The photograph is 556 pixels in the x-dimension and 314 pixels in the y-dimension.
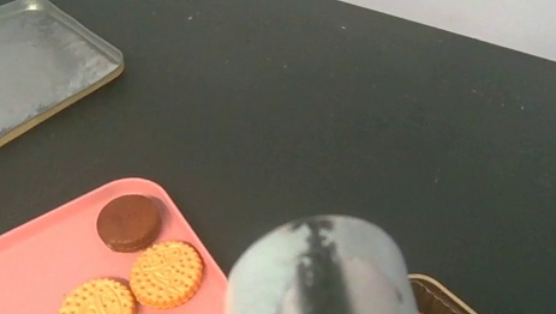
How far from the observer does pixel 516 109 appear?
481 mm

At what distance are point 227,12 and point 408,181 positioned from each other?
29.7cm

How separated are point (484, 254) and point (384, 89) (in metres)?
0.19

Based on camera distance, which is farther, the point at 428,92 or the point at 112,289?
the point at 428,92

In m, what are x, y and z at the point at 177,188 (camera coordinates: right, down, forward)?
(-0.080, 0.025, 0.427)

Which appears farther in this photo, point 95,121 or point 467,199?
point 95,121

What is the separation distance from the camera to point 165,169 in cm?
44.0

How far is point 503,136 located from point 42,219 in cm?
38.7

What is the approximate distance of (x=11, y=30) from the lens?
1.850 ft

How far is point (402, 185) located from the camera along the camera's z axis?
0.42 metres

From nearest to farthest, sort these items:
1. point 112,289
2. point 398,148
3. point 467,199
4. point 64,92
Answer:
point 112,289, point 467,199, point 398,148, point 64,92

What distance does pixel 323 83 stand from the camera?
0.51 m

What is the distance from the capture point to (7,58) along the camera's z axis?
0.53m

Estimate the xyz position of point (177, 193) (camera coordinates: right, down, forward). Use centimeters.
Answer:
(-7.9, 2.9, 42.3)

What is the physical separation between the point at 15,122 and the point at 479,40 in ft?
1.55

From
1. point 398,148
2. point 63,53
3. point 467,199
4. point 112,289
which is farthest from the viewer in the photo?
point 63,53

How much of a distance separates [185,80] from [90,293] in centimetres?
23.0

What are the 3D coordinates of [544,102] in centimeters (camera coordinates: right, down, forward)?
(26.1, -5.3, 48.7)

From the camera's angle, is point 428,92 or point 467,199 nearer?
point 467,199

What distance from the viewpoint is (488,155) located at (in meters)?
0.44

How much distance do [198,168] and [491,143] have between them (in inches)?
10.17

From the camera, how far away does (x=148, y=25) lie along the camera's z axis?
0.57 meters

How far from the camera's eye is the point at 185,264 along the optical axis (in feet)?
1.21
